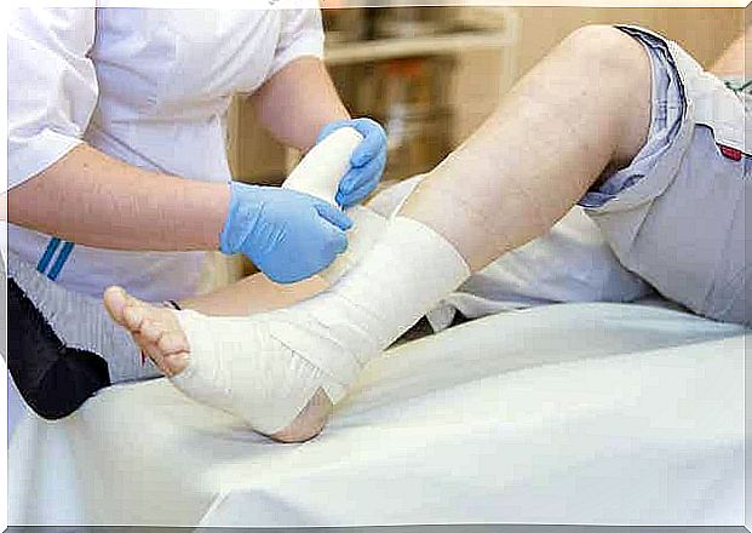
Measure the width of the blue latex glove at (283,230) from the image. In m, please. 0.09
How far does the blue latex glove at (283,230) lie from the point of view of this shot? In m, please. 1.89
